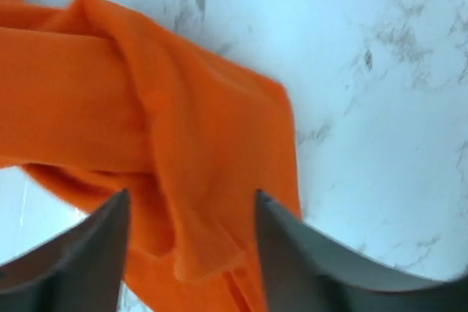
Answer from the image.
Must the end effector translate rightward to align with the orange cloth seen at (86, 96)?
No
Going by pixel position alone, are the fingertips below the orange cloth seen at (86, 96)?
Yes
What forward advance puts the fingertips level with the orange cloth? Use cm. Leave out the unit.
9.9
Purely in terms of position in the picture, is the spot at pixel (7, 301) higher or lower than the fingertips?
Lower
